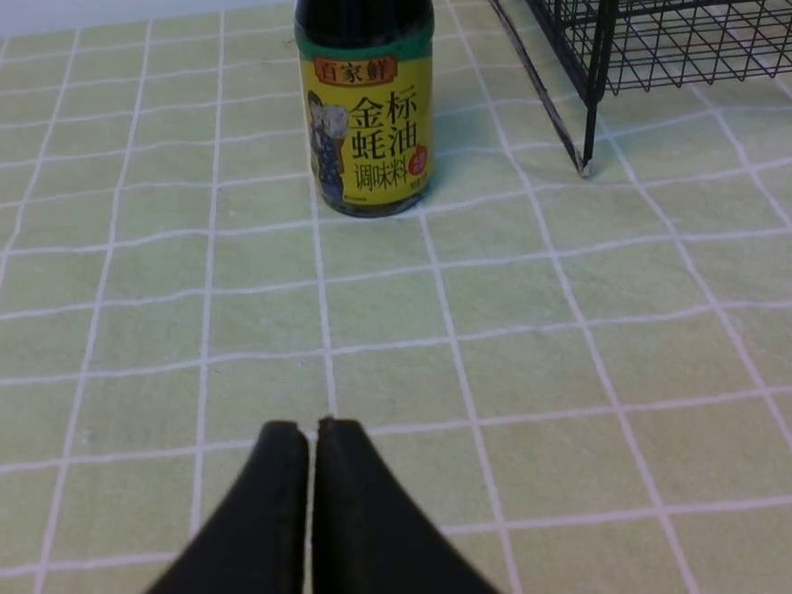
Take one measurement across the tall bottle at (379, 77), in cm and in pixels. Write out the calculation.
True span ≈ 5.2 cm
Edge pixels: (303, 77), (431, 77)
Span in pixels = 431 - 303 = 128 px
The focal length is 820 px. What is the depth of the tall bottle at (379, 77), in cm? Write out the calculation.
Depth = focal length × true span / span in pixels = 820 × 5.2 / 128 = 33.3 cm
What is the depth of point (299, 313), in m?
0.331
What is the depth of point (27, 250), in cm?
38.1
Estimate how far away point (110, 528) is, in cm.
26.9
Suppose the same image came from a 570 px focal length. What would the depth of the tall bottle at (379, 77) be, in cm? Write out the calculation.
Depth = focal length × true span / span in pixels = 570 × 5.2 / 128 = 23.2 cm
